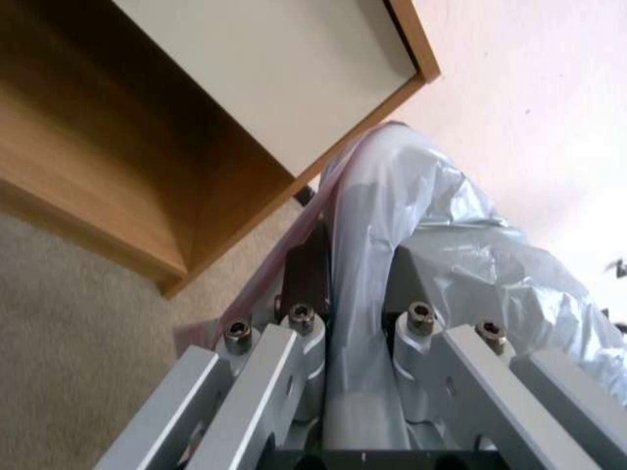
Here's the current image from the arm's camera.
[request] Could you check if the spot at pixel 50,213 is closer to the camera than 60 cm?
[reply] Yes.
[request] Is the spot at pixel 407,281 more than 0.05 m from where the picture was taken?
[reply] Yes.
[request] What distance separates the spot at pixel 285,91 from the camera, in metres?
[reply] 0.271 m.
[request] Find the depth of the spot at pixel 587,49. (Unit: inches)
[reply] 27.1 in.
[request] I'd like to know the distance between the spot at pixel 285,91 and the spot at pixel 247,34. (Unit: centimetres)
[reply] 4.7 cm.
